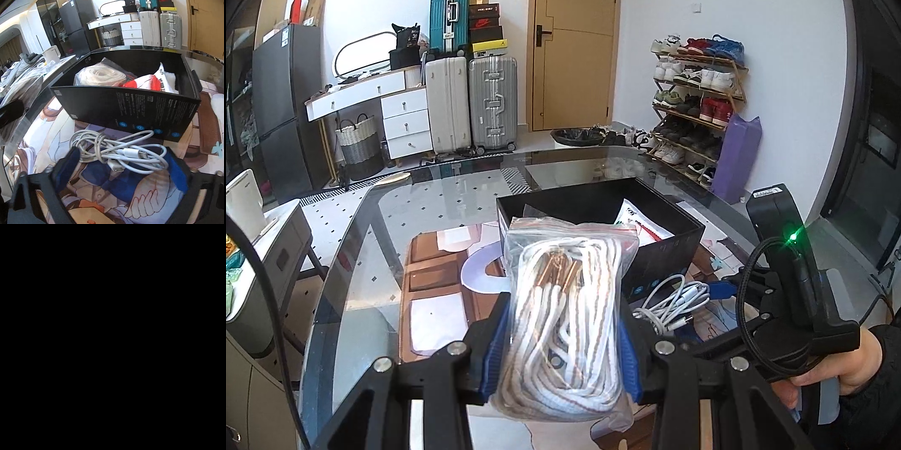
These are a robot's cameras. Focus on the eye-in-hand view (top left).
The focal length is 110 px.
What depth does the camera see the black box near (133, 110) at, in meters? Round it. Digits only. 0.10
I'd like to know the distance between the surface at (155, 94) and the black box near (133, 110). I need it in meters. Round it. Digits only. 0.03
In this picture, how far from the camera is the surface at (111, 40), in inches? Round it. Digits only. 65
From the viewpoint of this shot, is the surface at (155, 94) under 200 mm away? Yep.
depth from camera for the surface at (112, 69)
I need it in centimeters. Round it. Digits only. 17
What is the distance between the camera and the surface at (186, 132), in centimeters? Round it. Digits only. 12
